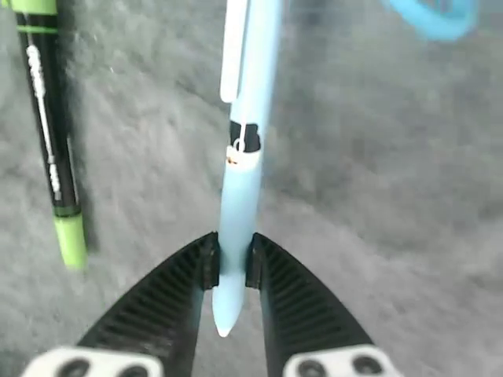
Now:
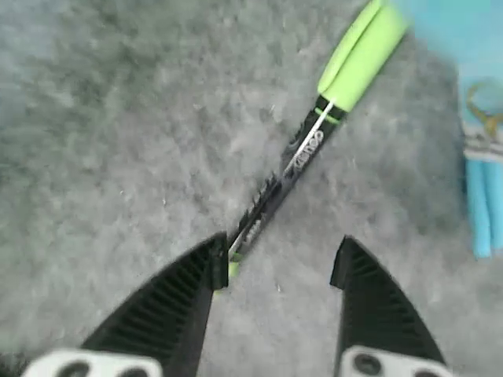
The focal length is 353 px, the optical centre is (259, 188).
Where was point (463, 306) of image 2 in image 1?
[344, 180]
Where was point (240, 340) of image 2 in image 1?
hidden
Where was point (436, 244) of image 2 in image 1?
hidden
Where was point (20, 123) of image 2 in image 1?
out of view
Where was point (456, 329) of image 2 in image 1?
[356, 210]
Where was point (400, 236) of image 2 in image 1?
[217, 128]
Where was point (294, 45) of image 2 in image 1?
out of view
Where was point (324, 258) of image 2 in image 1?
[163, 185]
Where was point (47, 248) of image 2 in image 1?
out of view
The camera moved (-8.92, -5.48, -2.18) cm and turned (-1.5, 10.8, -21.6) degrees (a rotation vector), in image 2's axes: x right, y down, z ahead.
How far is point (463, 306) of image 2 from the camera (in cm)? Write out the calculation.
Match in image 1: (344, 180)
Lens distortion: small
With the camera's turn undone = (344, 180) rotated by (1.5, -10.8, 21.6) degrees = (276, 190)
Disparity in x = 276 − 463 = -187 px
Pixels from centre = 276 − 259 = 17 px
Depth = (focal length × move right − pixels from centre × move ahead) ÷ disparity = (353 × (-8.92) − 17 × (-2.18)) ÷ (-187) = (-3148.76 − (-37.06)) ÷ (-187) = -3111.7 ÷ (-187) = 16.6 cm
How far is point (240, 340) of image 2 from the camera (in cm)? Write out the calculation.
Match in image 1: hidden, so can't triangulate
Estimated depth ≈ 18.1 cm
